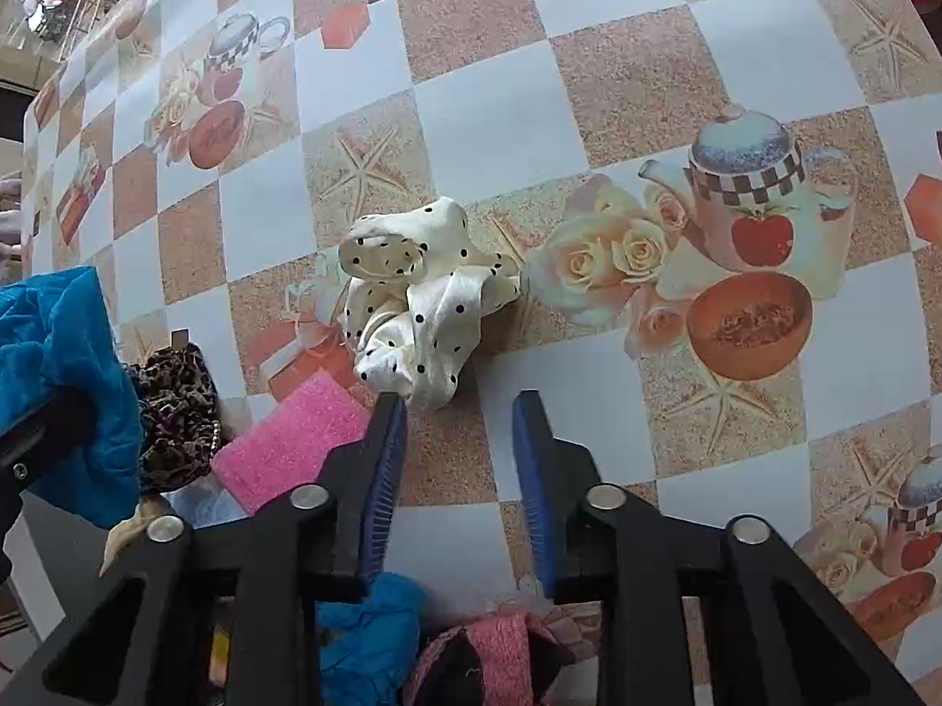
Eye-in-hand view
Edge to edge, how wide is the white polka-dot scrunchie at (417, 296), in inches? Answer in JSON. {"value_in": 2.3}
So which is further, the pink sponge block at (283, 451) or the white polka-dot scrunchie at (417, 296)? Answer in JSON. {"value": "pink sponge block"}
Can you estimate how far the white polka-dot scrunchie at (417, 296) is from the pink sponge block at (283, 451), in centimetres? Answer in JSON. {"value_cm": 9.0}
